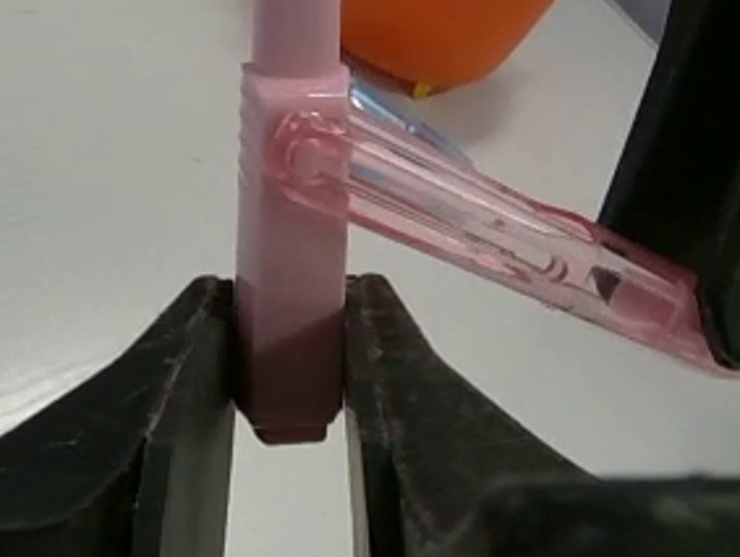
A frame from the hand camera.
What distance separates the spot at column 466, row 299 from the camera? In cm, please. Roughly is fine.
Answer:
48 cm
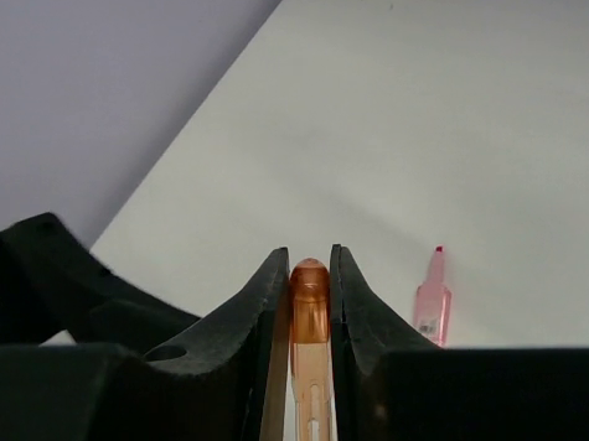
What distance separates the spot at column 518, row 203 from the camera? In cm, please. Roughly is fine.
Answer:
37 cm
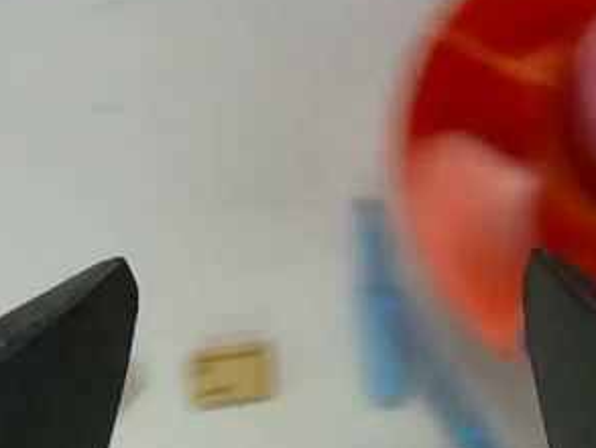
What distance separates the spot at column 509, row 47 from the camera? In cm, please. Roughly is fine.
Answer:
26 cm
